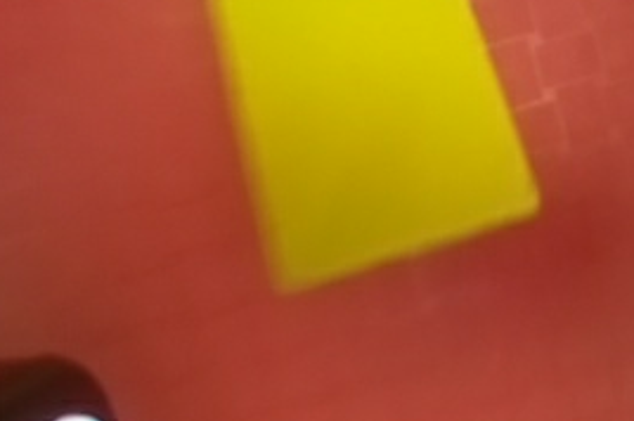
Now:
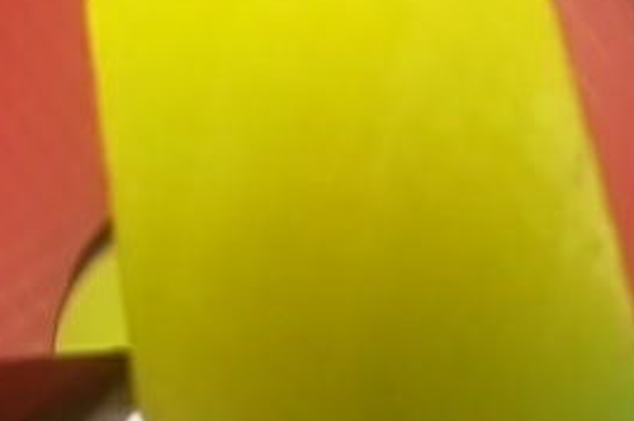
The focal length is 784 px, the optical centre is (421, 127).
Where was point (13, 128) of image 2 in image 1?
out of view
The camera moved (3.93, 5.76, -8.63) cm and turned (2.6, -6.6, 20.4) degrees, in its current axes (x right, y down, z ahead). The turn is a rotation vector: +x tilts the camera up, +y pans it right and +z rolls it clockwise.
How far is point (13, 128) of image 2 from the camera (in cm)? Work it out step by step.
In image 1: out of view, so can't triangulate
Depth by eye ≈ 20.0 cm
